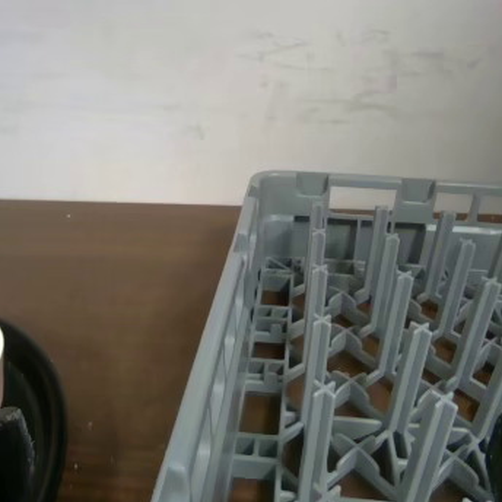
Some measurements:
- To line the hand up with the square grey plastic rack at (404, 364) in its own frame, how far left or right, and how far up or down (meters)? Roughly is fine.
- Go 0.09 meters to the right and 0.09 meters down.
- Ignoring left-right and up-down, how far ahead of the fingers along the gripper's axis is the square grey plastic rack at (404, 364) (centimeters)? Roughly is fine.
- About 15 centimeters, forward only.
